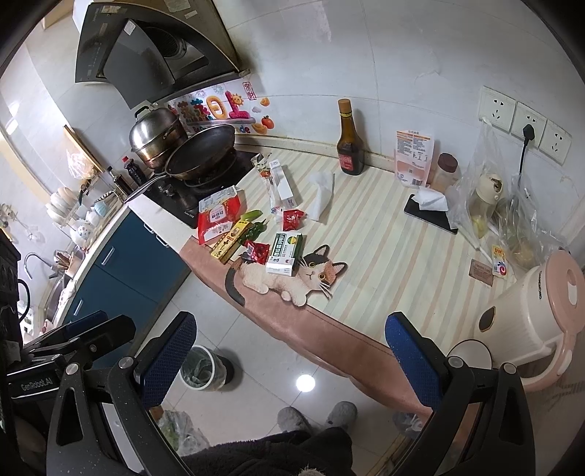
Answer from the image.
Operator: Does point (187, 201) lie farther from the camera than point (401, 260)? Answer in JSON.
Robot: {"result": true}
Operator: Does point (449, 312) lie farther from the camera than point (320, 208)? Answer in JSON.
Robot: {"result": false}
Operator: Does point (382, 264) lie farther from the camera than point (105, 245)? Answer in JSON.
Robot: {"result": false}
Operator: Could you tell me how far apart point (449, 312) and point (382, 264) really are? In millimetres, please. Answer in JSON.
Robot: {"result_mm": 184}
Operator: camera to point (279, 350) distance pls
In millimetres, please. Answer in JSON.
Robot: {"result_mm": 1147}
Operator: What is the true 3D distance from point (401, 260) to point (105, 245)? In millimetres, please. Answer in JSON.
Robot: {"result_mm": 1397}
